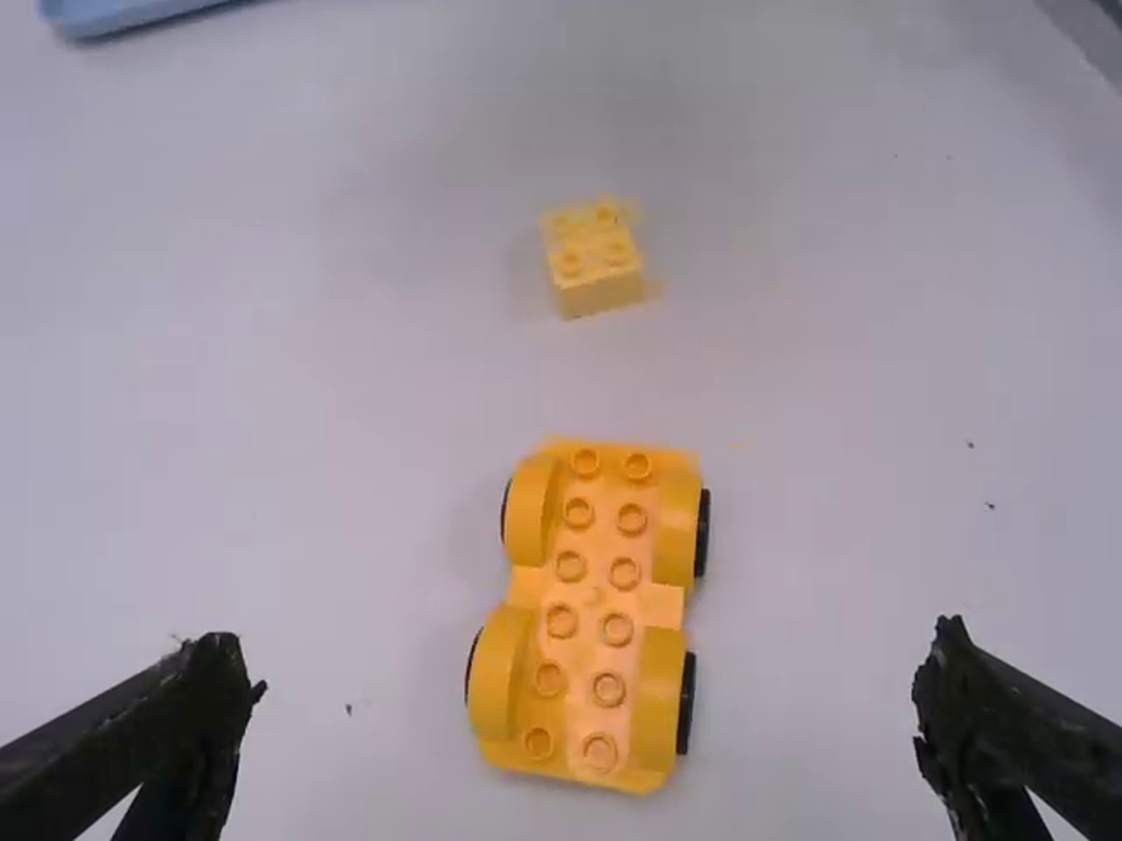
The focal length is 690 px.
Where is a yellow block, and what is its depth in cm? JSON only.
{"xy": [582, 666], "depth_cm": 18.7}
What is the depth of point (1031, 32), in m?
0.29
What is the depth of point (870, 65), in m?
0.30
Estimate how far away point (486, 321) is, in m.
0.27
